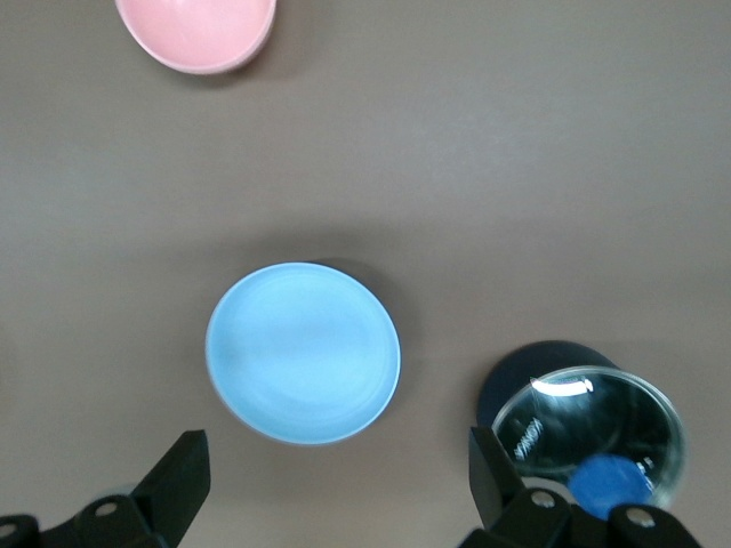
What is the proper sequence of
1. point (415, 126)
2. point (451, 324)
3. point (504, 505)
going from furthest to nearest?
point (451, 324), point (415, 126), point (504, 505)

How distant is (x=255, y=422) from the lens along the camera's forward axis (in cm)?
46.2

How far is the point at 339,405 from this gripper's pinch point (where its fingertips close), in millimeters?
315

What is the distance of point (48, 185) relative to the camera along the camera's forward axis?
45.3 cm

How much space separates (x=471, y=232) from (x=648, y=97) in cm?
19.9

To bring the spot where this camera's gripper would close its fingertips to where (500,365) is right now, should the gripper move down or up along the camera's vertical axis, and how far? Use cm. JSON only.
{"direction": "down", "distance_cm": 3.1}

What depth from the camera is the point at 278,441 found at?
0.49m

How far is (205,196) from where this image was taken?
0.45 m

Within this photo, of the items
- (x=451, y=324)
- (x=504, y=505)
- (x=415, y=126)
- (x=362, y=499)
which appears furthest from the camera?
(x=362, y=499)

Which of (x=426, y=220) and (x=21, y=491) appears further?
(x=21, y=491)

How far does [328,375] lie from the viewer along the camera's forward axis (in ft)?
1.54

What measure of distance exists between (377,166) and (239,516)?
0.43 meters

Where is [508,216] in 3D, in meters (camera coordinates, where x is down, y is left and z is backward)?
(-0.058, -0.137, -0.430)

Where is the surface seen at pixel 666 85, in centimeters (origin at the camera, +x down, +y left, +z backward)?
(-17.4, -27.1, -39.8)

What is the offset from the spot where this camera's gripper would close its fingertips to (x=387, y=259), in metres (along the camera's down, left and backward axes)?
(-0.076, -0.030, -0.284)

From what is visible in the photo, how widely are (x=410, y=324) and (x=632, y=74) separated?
0.31 meters

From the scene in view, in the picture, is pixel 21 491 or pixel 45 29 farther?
pixel 21 491

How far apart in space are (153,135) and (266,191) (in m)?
0.12

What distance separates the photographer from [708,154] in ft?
1.33

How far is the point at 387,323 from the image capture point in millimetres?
442

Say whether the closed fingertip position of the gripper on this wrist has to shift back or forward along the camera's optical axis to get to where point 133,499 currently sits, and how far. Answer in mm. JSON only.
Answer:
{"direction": "back", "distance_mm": 53}

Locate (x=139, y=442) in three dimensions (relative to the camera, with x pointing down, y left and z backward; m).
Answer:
(0.192, 0.263, -0.504)

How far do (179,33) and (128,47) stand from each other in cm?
5.9

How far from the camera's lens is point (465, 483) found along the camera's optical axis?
1.601 feet

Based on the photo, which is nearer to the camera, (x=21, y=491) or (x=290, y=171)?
(x=290, y=171)

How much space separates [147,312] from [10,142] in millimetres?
219

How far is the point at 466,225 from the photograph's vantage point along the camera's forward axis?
43.5cm
